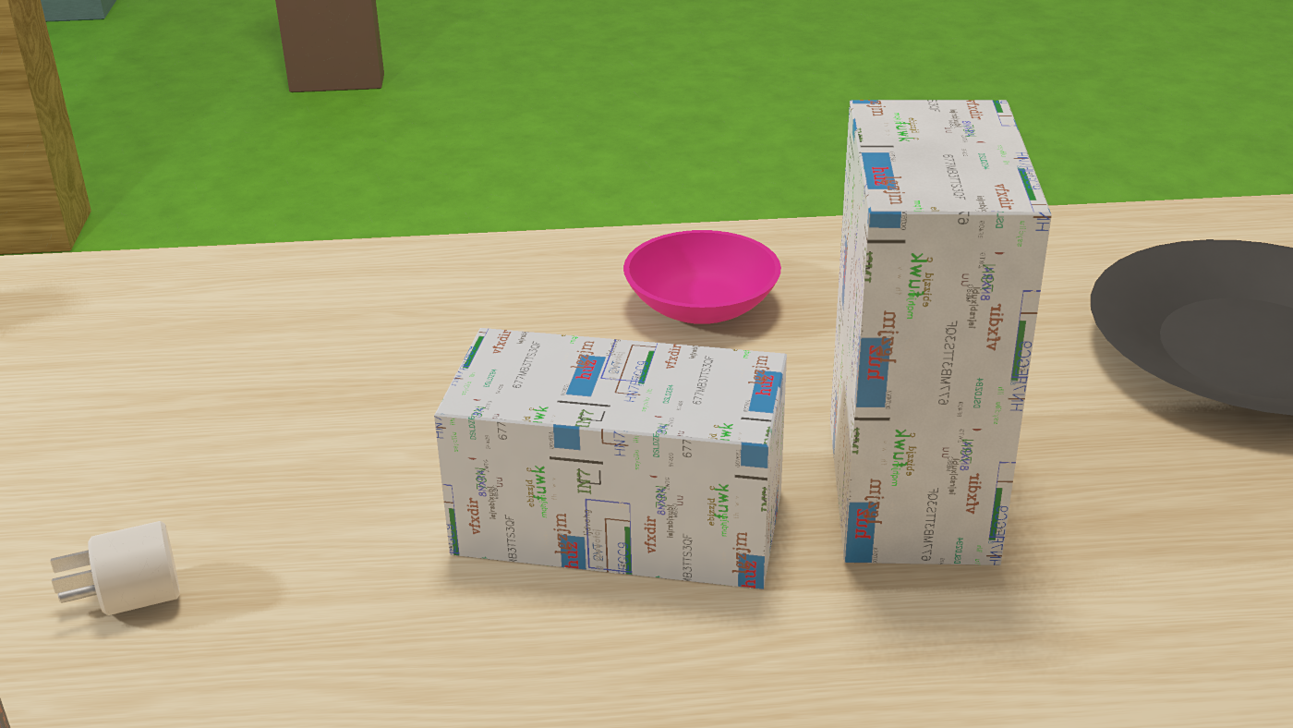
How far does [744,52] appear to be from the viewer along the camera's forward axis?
10.940ft

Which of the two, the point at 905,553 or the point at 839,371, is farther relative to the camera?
the point at 839,371

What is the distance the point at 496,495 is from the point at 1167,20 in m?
3.227

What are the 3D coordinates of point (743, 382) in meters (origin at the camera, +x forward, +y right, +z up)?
(0.598, 0.038, -0.007)

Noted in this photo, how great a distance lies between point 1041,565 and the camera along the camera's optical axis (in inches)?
24.04

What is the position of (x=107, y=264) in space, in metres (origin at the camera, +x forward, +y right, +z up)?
(0.834, -0.297, 0.055)

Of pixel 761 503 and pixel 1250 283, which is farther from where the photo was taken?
pixel 1250 283

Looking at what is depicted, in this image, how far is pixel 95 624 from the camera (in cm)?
59.1

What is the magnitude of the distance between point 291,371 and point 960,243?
1.165 feet

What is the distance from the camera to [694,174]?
2826 millimetres

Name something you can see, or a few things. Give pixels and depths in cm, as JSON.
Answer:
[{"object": "plug", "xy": [121, 569], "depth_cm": 58.0}]

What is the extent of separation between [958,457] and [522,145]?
7.985ft

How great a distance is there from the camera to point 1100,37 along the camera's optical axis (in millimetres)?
3375

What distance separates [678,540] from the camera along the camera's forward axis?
23.41 inches

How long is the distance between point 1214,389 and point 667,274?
278 mm

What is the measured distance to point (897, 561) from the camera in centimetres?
61.1

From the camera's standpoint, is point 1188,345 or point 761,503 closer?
point 761,503

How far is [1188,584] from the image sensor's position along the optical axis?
600 millimetres
